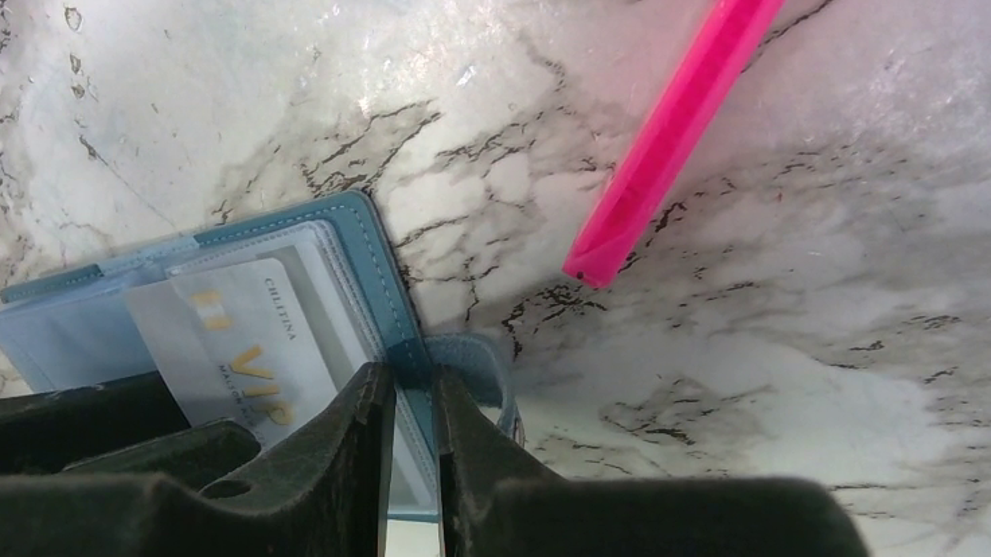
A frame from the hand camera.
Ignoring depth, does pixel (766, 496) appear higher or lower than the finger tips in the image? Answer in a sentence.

In the image, pixel (766, 496) appears lower than the finger tips.

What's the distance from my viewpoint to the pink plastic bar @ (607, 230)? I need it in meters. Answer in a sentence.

The depth at the pink plastic bar is 0.091 meters.

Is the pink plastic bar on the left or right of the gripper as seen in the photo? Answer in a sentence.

From the hand's current position, the pink plastic bar is to the right.

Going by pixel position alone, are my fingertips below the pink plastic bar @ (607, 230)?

Yes.

